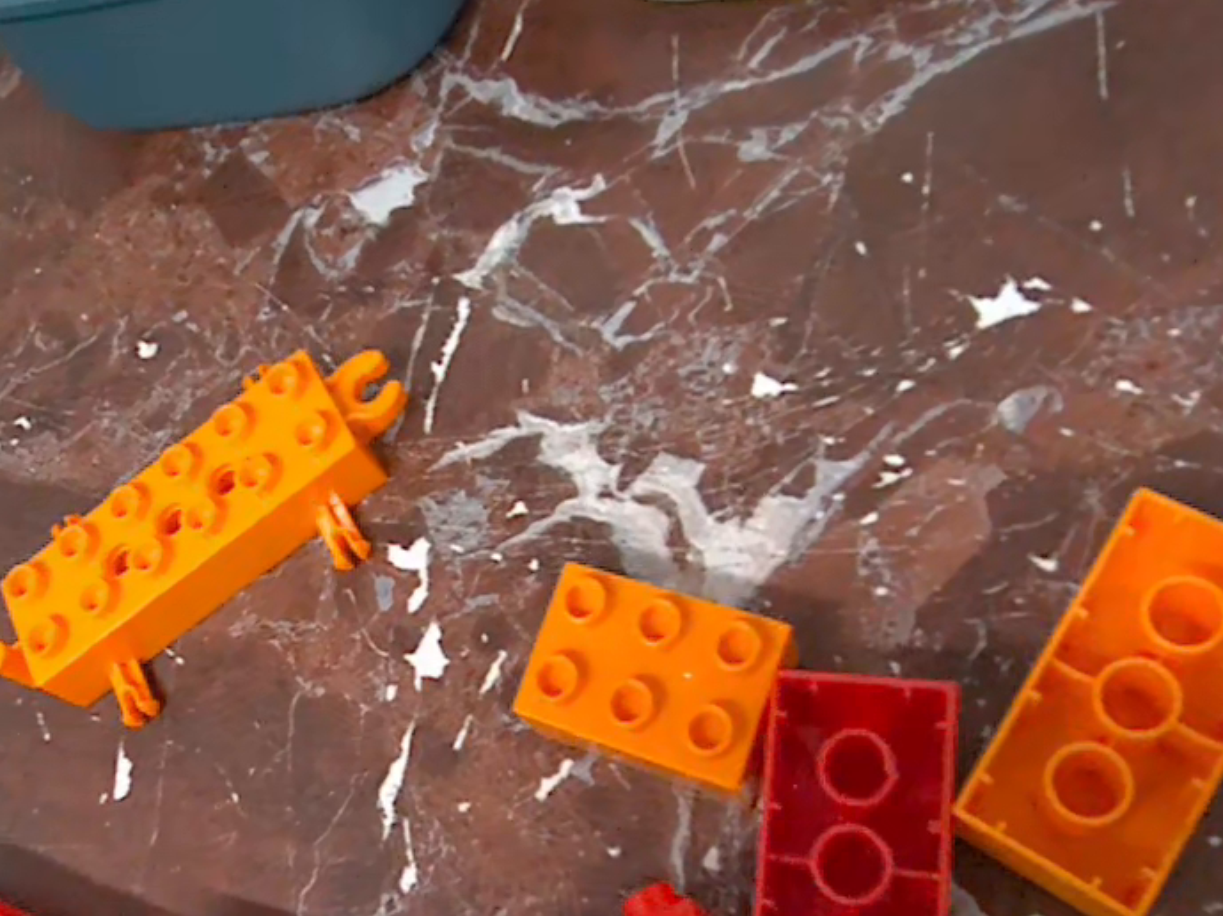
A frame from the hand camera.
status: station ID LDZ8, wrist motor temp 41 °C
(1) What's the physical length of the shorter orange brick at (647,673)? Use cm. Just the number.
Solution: 4.7
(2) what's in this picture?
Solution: Orange and red toy bricks scattered on a brown marbled surface, with part of a blue-grey container at the top left.
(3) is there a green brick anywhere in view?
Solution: No, there's no green brick in view.
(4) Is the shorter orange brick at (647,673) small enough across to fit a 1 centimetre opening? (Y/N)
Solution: N
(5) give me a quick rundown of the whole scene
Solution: Several orange and red toy building bricks lie on a brown marble-patterned surface with white and grey veins. One long orange piece at the left has clips sticking out of its sides and a hook at one end. Part of a blue-grey container shows in the top left corner.
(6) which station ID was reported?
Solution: LDZ8
